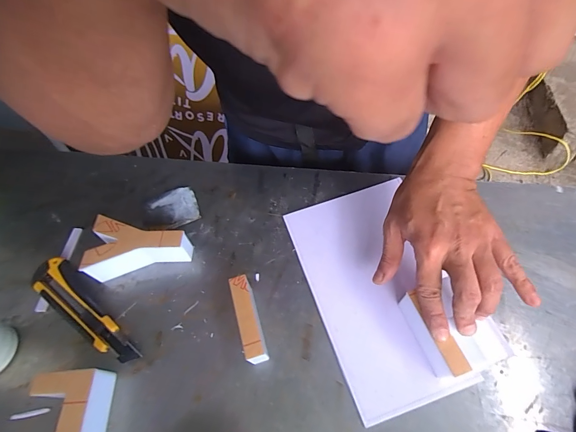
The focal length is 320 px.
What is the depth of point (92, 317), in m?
0.35
